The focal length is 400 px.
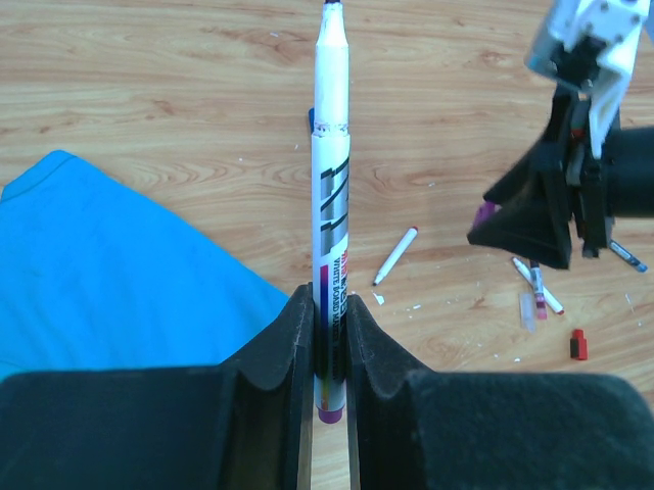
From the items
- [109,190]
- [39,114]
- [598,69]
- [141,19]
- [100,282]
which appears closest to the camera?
[598,69]

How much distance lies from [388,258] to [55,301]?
0.986 ft

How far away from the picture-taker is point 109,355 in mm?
310

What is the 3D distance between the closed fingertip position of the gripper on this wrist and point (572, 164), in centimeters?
17.3

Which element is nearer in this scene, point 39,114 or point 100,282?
point 100,282

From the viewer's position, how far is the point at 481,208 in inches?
13.79

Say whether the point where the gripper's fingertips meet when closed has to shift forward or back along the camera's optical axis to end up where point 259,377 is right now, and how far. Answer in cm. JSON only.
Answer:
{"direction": "back", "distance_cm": 7.8}

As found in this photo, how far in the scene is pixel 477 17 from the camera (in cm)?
60.4

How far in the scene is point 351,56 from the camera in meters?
0.512

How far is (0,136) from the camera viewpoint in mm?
371

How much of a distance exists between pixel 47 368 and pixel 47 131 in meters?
0.231

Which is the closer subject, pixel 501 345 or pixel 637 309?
pixel 501 345

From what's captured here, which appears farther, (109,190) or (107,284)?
(109,190)

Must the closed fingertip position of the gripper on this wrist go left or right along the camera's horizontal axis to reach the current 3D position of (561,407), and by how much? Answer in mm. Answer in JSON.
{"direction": "right", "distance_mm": 19}

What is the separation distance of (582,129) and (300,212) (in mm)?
266

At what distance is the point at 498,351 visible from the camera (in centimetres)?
42.5

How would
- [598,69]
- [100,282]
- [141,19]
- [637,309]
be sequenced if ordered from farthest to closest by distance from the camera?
[637,309]
[141,19]
[100,282]
[598,69]

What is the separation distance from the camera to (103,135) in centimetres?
39.6

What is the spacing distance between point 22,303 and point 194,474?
349 millimetres

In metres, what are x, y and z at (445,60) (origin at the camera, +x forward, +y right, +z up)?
(0.554, 0.156, 0.263)

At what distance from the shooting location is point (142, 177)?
39.2 centimetres

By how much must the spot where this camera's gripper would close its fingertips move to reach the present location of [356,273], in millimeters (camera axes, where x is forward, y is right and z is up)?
(265, 24, -7)

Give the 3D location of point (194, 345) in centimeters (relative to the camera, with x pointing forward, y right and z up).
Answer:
(33.1, -11.5, -8.1)

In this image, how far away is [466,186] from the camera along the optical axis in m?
0.488

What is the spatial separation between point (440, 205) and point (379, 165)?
86mm

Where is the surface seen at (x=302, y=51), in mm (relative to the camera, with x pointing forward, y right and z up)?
(495, -38, 246)

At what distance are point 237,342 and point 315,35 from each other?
39.8 cm
